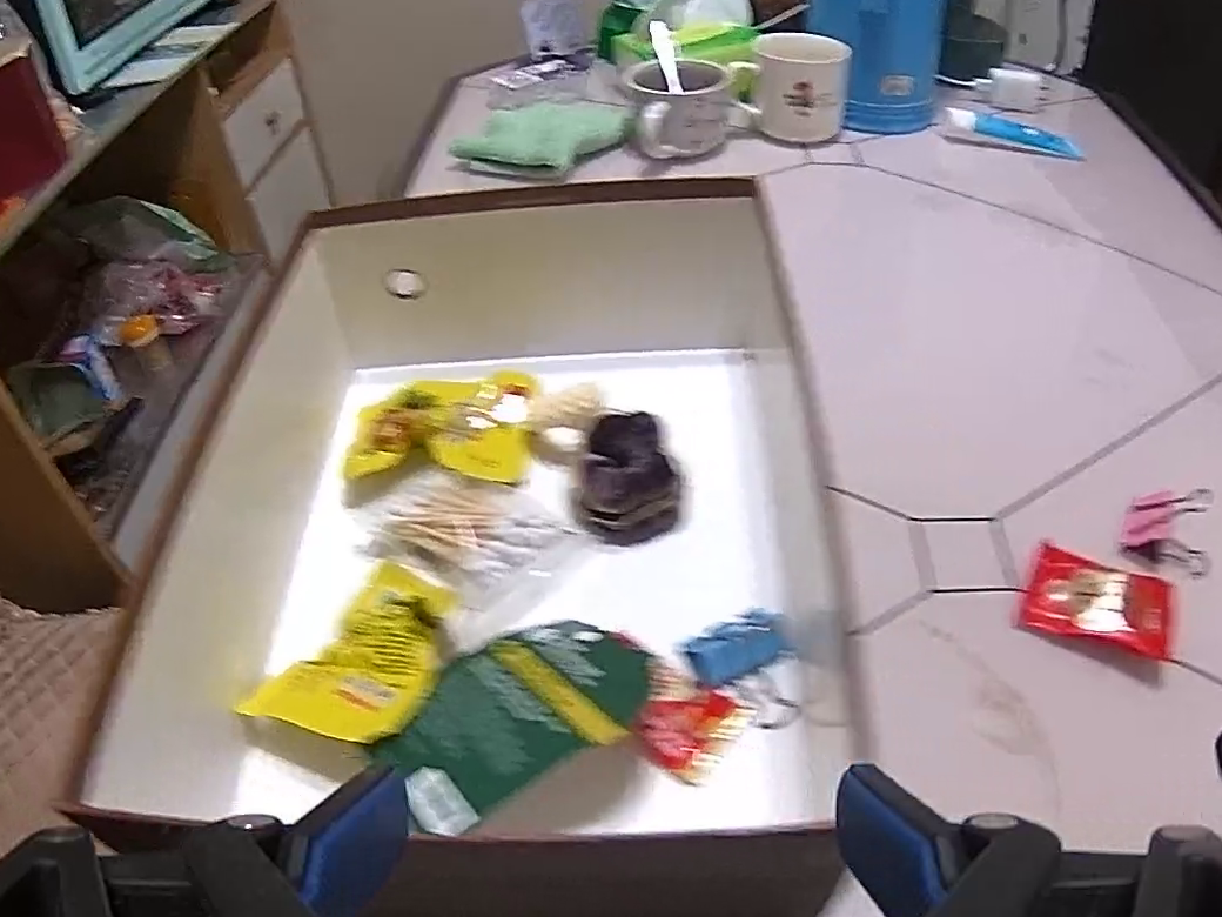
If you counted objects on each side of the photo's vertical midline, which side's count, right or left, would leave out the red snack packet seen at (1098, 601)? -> left
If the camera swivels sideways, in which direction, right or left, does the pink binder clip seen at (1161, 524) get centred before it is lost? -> right
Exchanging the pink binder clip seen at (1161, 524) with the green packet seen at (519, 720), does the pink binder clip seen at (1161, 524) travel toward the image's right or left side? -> left
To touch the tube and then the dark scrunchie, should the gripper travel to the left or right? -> left
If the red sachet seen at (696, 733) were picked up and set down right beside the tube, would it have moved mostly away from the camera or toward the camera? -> away from the camera
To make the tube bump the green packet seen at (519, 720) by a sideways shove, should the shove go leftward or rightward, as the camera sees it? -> leftward
